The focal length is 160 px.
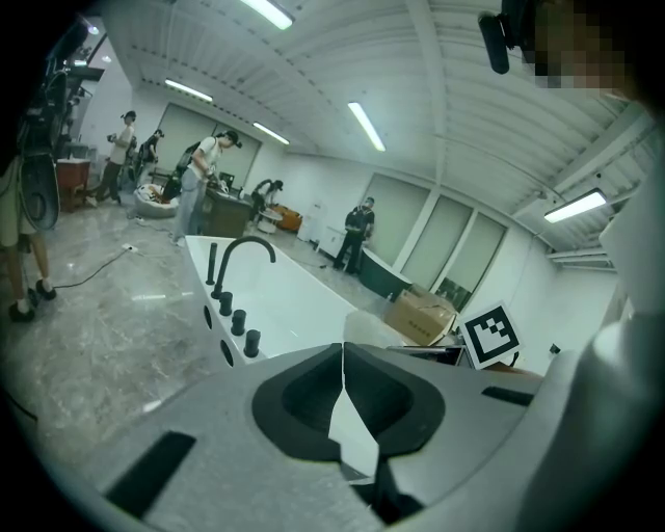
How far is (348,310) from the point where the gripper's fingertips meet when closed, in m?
0.901

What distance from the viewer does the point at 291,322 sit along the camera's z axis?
1143mm

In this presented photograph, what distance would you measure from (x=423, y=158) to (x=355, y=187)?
1.790 m

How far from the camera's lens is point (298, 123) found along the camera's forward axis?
118.85 inches

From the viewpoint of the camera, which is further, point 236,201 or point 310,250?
point 310,250

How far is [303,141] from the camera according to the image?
3768mm

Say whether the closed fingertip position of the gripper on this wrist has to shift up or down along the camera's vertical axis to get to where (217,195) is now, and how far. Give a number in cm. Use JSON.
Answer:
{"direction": "up", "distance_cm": 91.3}

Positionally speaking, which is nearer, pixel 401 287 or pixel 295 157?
pixel 401 287

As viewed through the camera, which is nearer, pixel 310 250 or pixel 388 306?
pixel 388 306

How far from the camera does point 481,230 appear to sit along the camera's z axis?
2.548 meters

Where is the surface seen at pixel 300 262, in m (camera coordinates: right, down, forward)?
(-0.673, -0.082, 2.867)

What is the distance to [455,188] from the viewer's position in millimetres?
2649

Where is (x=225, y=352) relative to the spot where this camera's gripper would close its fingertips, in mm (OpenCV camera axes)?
(-418, 265, 357)

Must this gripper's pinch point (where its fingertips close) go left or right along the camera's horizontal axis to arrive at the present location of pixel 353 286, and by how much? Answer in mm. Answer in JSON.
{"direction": "right", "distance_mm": 305}

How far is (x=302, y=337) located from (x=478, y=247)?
3645 millimetres

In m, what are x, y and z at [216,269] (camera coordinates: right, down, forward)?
(-0.890, 0.021, 0.997)

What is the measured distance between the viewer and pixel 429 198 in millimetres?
3048

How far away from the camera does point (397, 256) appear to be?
137.94 inches

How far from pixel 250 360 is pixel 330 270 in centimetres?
276.3

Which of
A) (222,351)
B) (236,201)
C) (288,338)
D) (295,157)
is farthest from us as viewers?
(295,157)

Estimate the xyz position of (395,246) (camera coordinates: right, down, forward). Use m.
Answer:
(1.354, -0.466, 3.517)

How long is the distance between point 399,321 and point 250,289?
187.3 cm

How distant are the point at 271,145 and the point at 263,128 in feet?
5.492

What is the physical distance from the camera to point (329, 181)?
418.1cm

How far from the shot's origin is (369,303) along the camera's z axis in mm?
2511

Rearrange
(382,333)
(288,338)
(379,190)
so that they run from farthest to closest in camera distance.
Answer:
1. (379,190)
2. (288,338)
3. (382,333)

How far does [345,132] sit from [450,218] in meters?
2.836
